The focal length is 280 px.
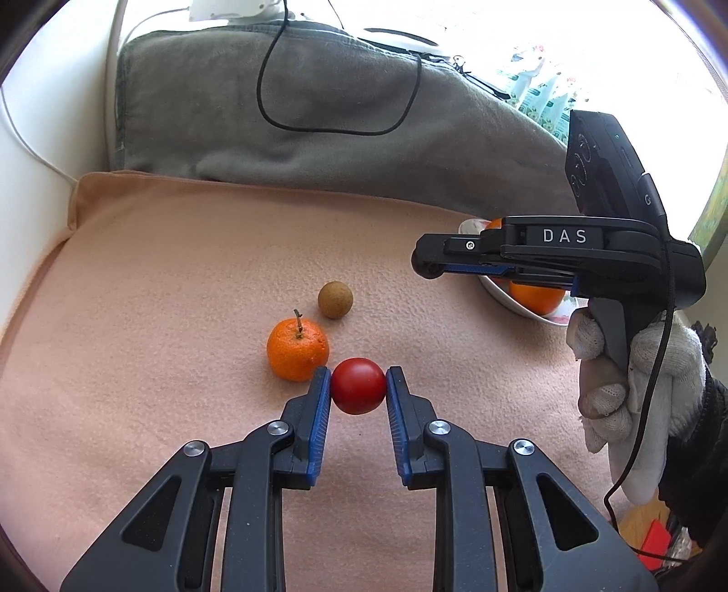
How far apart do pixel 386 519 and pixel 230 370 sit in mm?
121

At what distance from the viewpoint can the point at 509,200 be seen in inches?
14.15

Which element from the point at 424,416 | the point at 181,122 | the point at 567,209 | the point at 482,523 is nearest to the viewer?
the point at 482,523

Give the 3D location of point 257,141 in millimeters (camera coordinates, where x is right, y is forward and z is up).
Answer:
(-109, 249, 173)

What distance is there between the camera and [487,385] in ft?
0.634

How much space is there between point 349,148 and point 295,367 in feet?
0.760

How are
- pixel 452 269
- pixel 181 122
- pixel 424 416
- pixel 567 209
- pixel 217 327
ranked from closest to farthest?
pixel 424 416 → pixel 217 327 → pixel 452 269 → pixel 181 122 → pixel 567 209

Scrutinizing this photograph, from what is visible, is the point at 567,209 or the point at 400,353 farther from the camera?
the point at 567,209

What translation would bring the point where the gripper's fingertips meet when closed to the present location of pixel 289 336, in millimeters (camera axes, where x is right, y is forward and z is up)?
(-38, 19, 17)

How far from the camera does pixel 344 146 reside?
26.3 centimetres

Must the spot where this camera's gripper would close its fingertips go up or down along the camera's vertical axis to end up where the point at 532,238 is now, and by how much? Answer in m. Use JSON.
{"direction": "up", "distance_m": 0.064}

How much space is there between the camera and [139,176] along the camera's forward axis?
8.30 inches

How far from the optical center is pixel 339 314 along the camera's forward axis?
196 millimetres

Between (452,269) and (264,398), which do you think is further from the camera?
(452,269)

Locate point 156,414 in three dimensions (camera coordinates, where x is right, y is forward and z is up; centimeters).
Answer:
(-11.2, 11.5, -6.1)

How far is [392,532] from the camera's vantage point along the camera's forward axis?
0.106m

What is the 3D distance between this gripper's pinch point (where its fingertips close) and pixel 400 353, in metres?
0.070

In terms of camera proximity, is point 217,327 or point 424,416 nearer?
point 424,416

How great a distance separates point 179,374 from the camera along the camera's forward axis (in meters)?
0.137

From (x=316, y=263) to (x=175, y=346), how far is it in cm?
13.3

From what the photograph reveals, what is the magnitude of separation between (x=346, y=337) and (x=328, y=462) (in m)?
0.087

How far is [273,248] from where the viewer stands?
232 millimetres

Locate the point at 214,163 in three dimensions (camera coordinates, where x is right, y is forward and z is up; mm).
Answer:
(-163, 255, 157)

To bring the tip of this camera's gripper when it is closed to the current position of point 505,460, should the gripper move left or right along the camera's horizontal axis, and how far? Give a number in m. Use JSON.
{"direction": "right", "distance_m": 0.044}

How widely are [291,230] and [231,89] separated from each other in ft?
0.559

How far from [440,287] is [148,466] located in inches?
10.48

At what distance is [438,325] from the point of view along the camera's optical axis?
0.223 m
